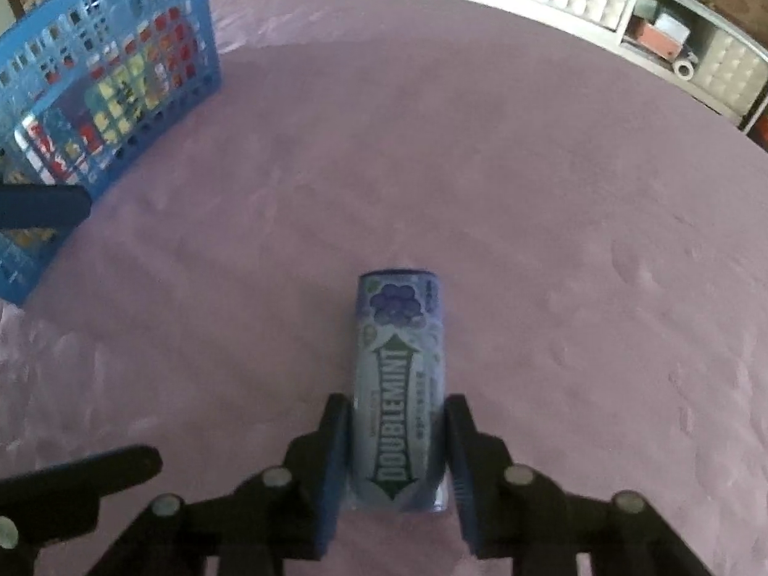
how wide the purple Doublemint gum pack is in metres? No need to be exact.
Around 0.03 m.
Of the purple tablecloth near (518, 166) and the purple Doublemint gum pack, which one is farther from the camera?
The purple tablecloth.
